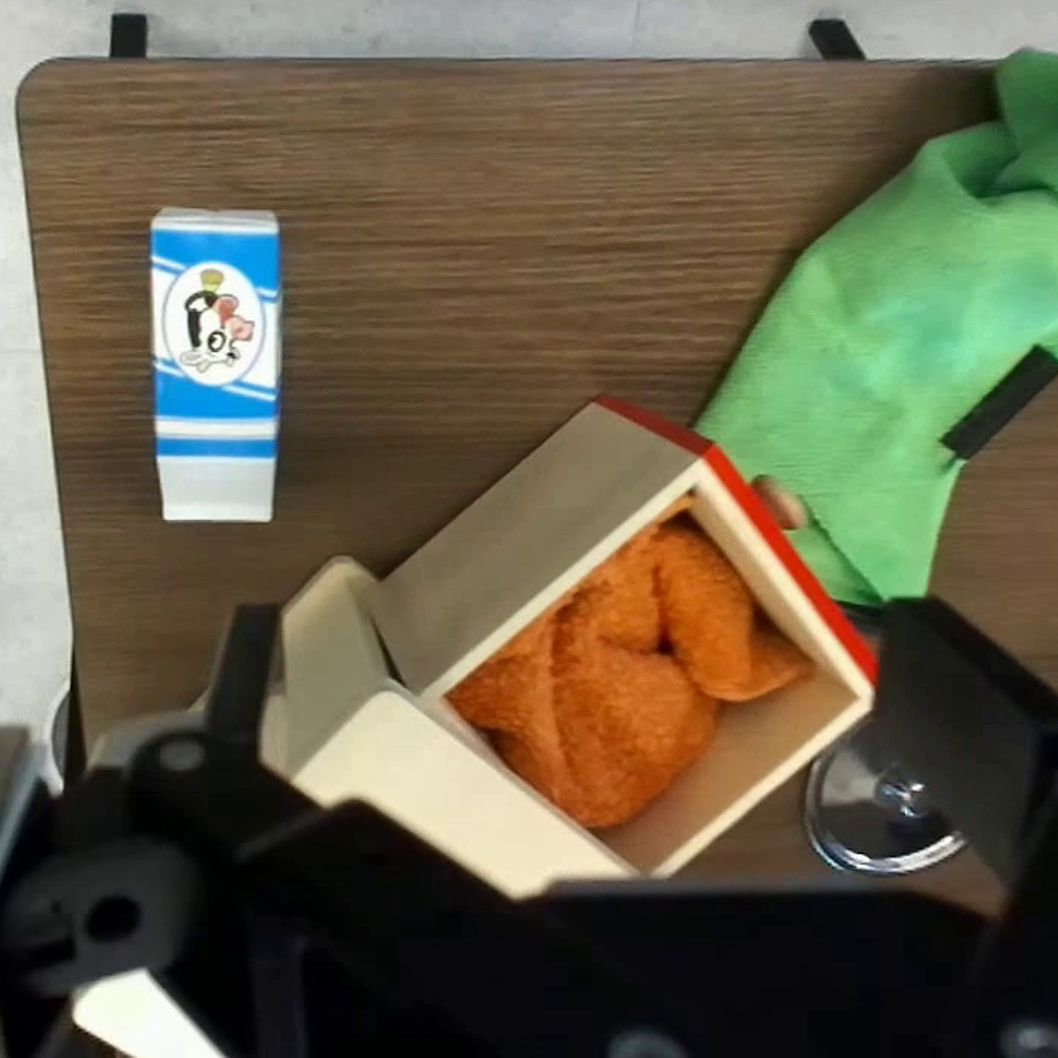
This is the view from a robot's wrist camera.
[request] How long is the milk carton physically (cm)?
[reply] Roughly 9.9 cm
[request] check: width of the milk carton < 8 cm? True or false?
[reply] True
[request] Find the real distance, not the image one, between the green cloth near (x=938, y=294) and the table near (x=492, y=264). [cm]
[reply] Roughly 15.2 cm
[request] Compute the depth of the milk carton in camera coordinates. [cm]
[reply] Roughly 33.2 cm
